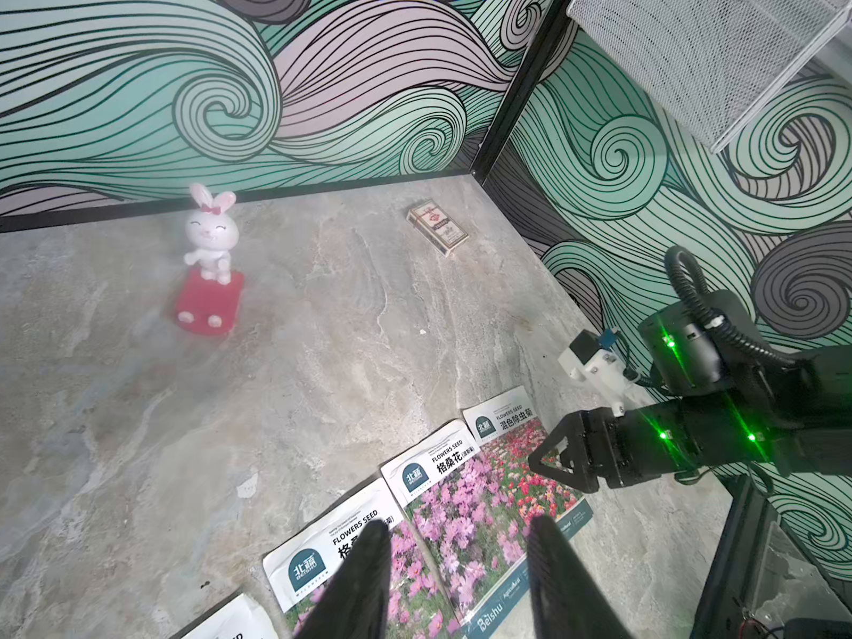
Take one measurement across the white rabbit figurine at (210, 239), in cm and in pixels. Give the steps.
True span ≈ 8.5 cm
Edges: (207, 279), (215, 197)
Apparent span = √((215 - 207)² + (279 - 197)²) = 82 px
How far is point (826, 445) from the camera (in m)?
0.223
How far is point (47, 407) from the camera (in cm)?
28.1
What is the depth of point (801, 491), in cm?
55.8
